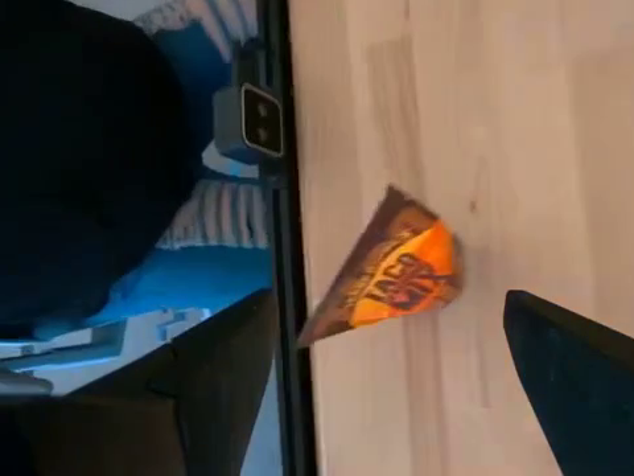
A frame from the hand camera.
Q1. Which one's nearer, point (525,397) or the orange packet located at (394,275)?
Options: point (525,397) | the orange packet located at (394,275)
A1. the orange packet located at (394,275)

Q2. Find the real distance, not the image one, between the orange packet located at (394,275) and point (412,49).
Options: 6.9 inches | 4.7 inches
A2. 6.9 inches

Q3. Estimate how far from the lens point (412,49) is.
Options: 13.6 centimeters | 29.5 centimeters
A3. 29.5 centimeters

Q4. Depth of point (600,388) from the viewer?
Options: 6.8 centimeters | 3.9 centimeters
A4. 6.8 centimeters

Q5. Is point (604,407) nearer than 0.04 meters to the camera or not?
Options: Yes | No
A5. No

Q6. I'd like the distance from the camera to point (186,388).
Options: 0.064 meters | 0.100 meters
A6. 0.064 meters

